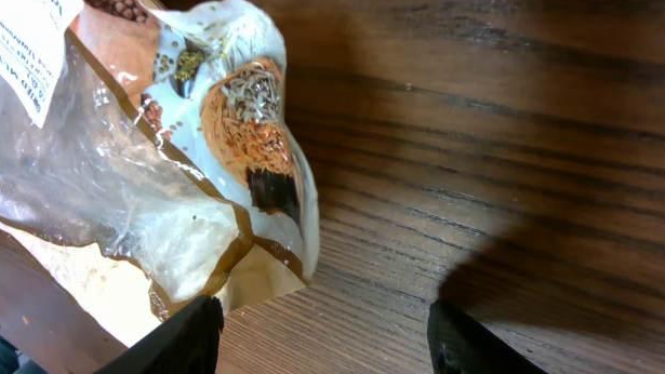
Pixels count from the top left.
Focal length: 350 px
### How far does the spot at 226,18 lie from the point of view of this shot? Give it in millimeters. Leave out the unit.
82

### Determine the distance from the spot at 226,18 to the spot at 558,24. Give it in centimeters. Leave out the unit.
6.9

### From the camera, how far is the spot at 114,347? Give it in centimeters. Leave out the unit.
25.8

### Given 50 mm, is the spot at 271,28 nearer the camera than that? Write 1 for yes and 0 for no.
0

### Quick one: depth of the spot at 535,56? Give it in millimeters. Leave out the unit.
63

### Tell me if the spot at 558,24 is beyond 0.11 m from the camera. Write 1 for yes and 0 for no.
0

